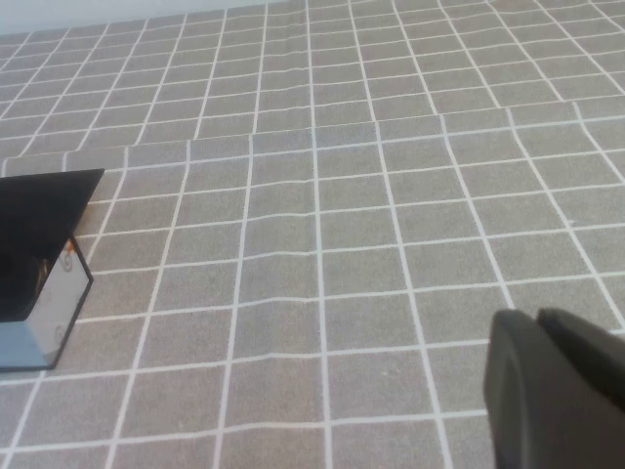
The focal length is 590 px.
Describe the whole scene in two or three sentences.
A grey-brown tiled surface with pale grid lines fills most of the view. A box-like object with a black top or interior and a pale side is partly visible at the left edge. A dark, blurry part, likely of the gripper, shows in the lower right corner.

How much greater is the camera distance to the spot at pixel [269, 168] than to the spot at pixel [64, 178] (millimeters)? Number only.
60

Estimate the camera's range to the spot at pixel [115, 387]. Give it in millimeters. Number only.
290

Which is farther from the spot the photo was taken from, the case near [39, 230] or the spot at pixel [65, 450]?
case near [39, 230]

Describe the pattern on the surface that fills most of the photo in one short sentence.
It has a grid of pale lines dividing it into grey-brown tiles.

What distance separates the spot at pixel [422, 179] from the camera (millimeters)? Number only.
403

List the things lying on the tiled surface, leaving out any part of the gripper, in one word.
Box

